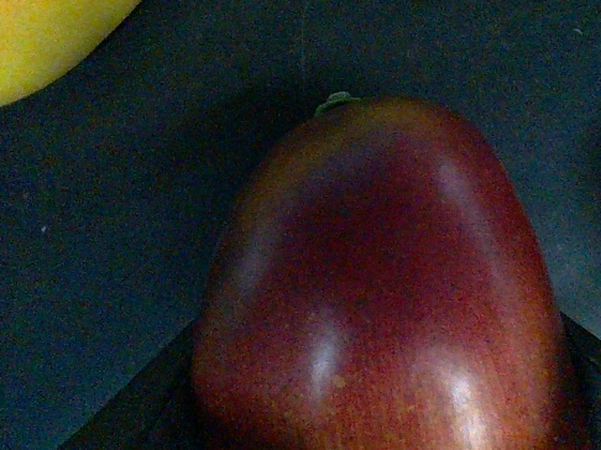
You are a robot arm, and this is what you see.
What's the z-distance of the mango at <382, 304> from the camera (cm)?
6.7 cm
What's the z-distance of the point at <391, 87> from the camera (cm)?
12.2 cm
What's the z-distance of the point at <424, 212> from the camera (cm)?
7.0 cm
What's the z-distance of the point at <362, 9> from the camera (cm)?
12.3 cm
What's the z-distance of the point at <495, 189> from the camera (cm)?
7.8 cm
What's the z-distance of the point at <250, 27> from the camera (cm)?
13.0 cm
